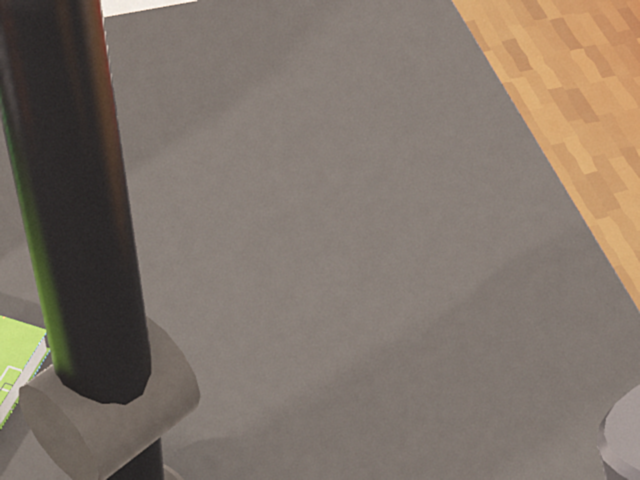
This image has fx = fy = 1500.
Find the distance between point [80, 226] and the camera. Report lengths in cm. Digits only.
Answer:
56.5
depth of point [120, 421]
Report lengths in cm. Digits only.
Answer:
64.2
Distance of point [492, 59] from the lens, in cm? Digits only.
Answer:
225.8
Given 60 cm, is point [53, 471] nearer the camera than that?
Answer:
No
I want to know how far point [23, 138] is from point [492, 59]. Report lengths in cm. Digits only.
Answer:
177.5
Find the depth of point [567, 243]. Report lengths in cm. Digits only.
Answer:
91.8
Which one is farther, camera-wise: point [49, 450] or point [23, 138]?
Answer:
point [49, 450]
